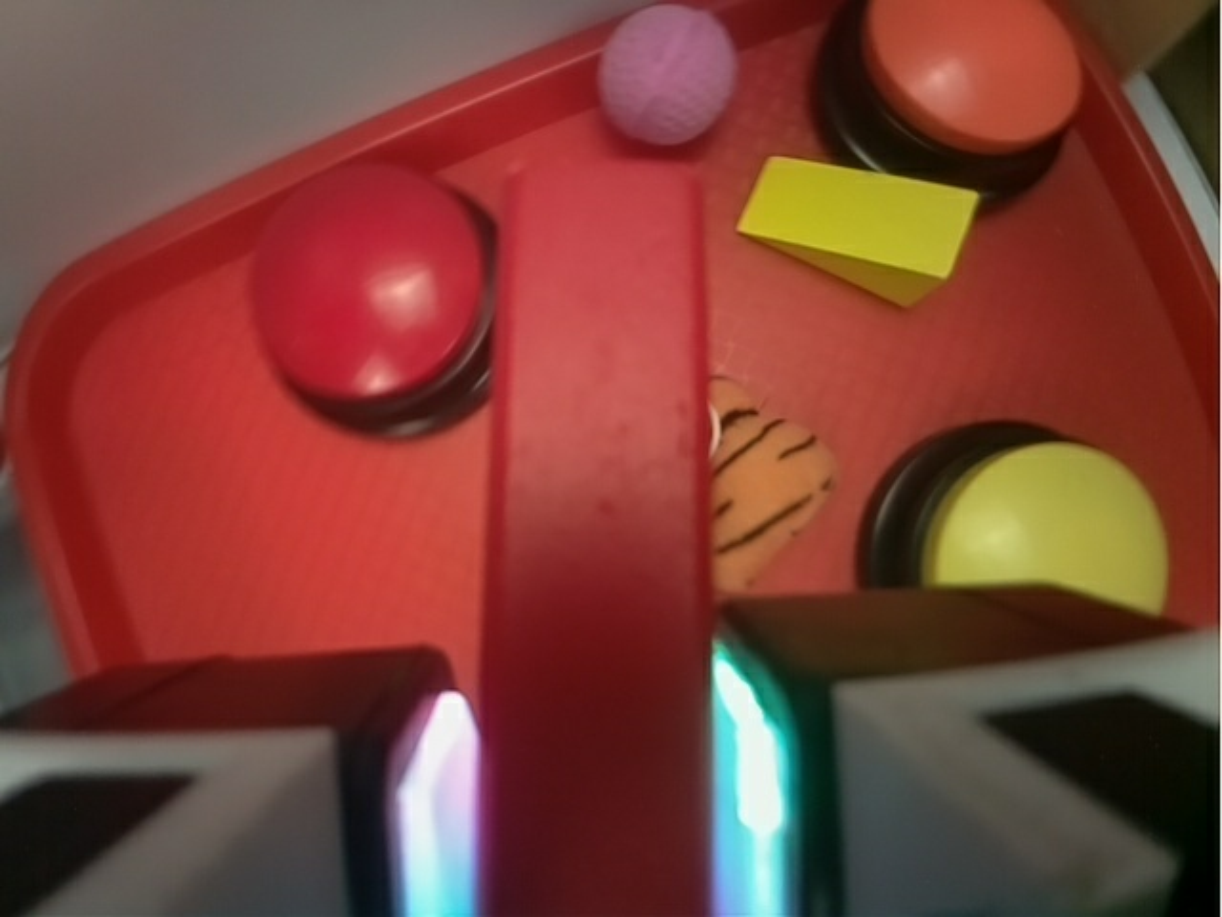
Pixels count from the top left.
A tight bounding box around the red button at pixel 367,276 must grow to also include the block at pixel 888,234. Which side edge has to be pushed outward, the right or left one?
Right.

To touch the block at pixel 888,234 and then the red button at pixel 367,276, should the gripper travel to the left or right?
Left.

